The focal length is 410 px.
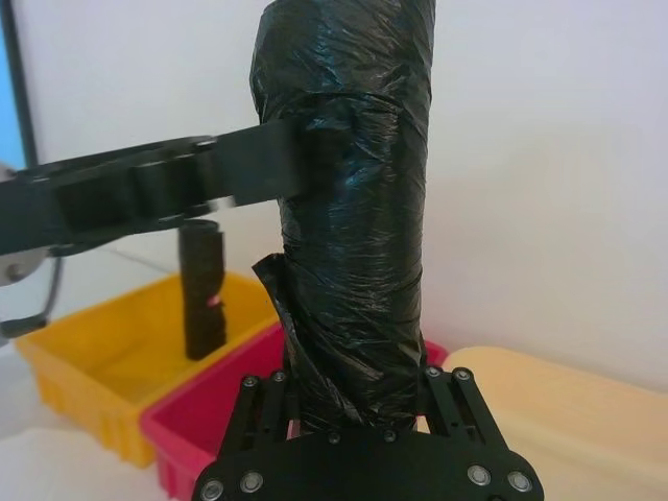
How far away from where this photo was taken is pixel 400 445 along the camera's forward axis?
112 millimetres

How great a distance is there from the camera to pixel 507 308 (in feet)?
1.251

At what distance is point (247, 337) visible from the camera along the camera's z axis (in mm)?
410

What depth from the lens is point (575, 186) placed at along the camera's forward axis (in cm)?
32.0

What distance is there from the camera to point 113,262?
2.316 ft

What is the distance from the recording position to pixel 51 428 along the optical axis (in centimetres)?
38.0

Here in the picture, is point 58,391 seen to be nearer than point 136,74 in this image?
Yes

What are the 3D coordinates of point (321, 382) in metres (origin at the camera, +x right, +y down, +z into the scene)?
(-0.003, 0.044, 0.139)

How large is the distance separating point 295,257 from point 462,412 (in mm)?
77

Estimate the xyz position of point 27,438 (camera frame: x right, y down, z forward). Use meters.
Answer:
(-0.276, 0.171, 0.370)

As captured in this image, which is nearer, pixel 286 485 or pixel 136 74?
pixel 286 485

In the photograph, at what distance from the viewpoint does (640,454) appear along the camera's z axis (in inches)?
12.36

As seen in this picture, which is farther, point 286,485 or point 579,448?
point 579,448

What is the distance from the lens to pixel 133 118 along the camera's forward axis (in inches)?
23.65

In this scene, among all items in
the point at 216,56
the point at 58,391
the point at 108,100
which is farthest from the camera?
the point at 108,100

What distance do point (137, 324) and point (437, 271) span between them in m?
0.359

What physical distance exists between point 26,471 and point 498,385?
413 millimetres

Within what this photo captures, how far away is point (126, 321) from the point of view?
0.488m

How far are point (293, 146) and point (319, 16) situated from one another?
3.4cm

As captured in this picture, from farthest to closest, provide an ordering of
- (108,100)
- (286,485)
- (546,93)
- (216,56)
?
(108,100) > (216,56) > (546,93) > (286,485)

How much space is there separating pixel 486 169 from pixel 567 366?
191mm

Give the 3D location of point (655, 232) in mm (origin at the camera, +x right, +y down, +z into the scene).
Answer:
(238, -14, 299)

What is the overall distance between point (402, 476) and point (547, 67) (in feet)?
1.033
